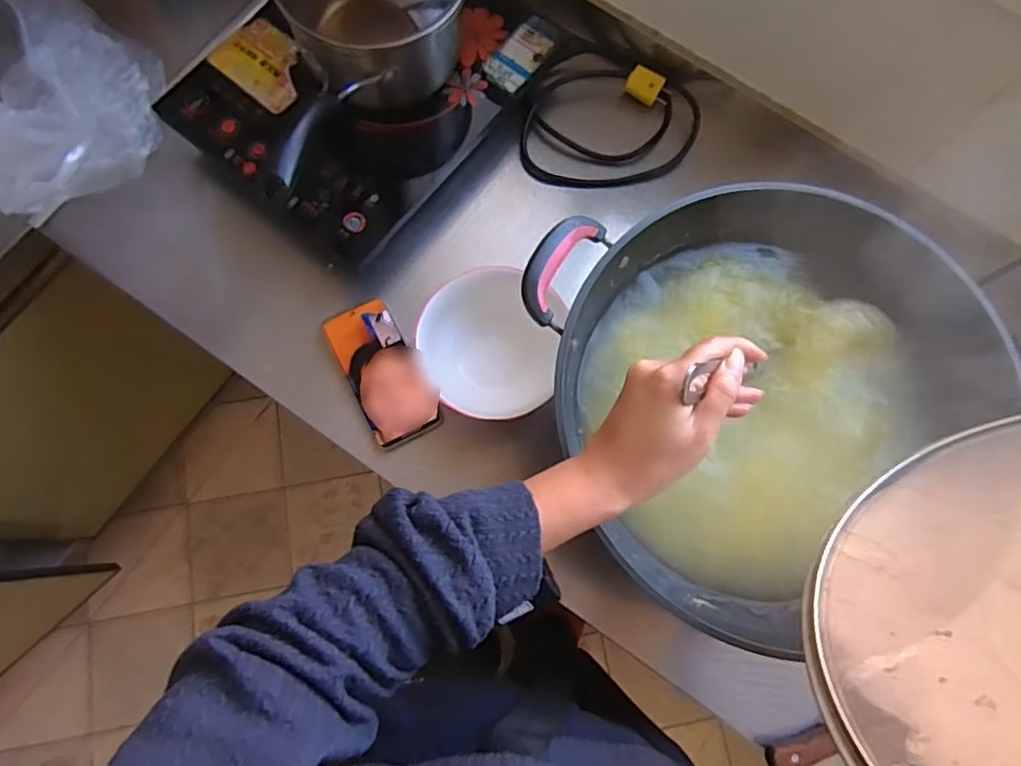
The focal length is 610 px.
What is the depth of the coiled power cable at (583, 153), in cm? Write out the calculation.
Opposite edges: (522, 120), (702, 120)
Physical size ≈ 21.3 cm
Size in the image = 702 − 522 = 180 px
Depth = focal length × physical size / size in the image = 610 × 21.3 / 180 = 72.2 cm
